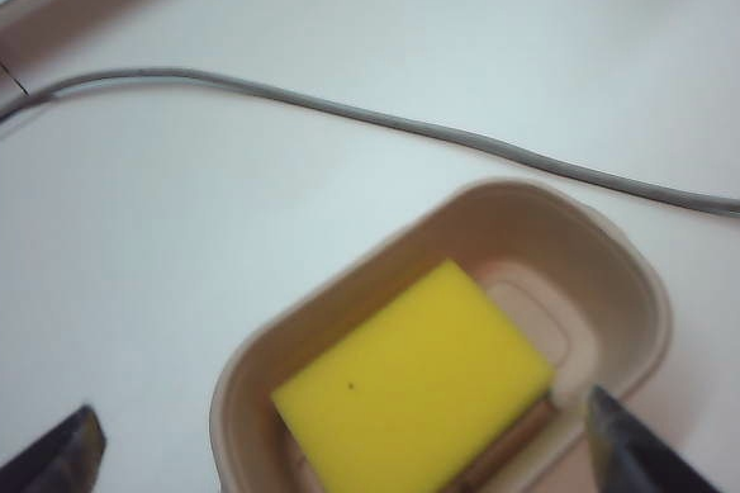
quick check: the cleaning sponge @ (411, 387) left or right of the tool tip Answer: Right, that's it.
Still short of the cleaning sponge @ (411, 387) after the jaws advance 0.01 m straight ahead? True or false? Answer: True
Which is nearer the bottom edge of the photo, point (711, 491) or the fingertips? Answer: Point (711, 491) is closer to the bottom edge than the fingertips.
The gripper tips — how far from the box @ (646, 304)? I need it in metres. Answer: The box @ (646, 304) is 0.145 m away.
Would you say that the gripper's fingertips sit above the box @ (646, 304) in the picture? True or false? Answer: False.
